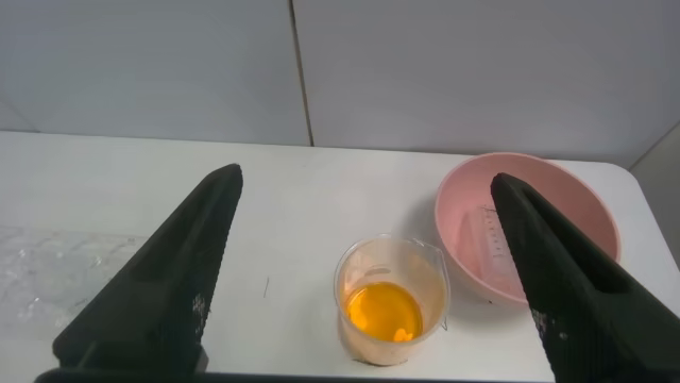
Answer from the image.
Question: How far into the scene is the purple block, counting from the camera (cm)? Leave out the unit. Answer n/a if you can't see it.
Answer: n/a

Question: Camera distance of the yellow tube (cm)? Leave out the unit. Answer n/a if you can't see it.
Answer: n/a

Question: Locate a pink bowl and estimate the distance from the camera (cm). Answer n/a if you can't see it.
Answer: (575, 211), 31.7 cm

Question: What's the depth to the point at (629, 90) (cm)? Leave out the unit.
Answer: 33.4

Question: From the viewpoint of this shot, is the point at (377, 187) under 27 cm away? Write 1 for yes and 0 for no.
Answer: 0

